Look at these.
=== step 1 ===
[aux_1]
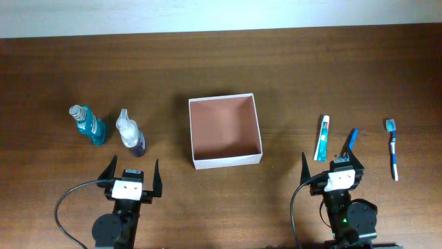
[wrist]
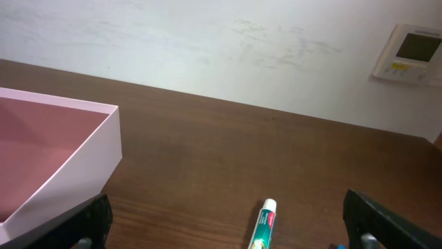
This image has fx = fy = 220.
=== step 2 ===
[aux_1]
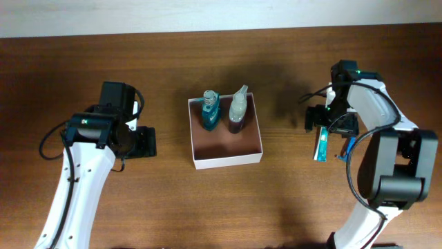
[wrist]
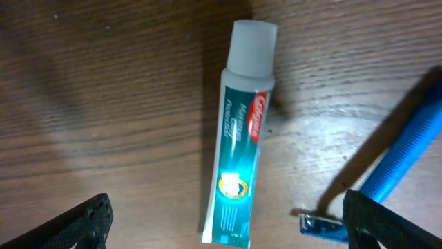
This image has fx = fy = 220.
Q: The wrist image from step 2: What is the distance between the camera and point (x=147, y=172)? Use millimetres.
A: 135
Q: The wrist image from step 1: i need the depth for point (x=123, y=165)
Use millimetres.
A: 348
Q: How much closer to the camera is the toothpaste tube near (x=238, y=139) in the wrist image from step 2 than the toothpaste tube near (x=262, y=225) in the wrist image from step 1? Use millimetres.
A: 171
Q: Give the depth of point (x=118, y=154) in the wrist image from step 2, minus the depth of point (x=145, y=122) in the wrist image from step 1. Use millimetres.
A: -337
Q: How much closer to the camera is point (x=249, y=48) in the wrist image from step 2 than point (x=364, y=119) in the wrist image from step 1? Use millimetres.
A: 546
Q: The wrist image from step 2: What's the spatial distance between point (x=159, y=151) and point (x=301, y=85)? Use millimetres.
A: 83
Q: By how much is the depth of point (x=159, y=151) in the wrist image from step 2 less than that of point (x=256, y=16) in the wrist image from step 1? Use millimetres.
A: 403
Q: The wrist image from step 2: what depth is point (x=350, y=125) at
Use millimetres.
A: 118
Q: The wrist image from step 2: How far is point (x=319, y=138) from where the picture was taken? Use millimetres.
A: 122
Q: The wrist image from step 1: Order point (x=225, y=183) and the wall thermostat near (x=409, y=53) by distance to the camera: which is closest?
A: point (x=225, y=183)
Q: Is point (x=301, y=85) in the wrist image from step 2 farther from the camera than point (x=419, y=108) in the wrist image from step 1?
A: No
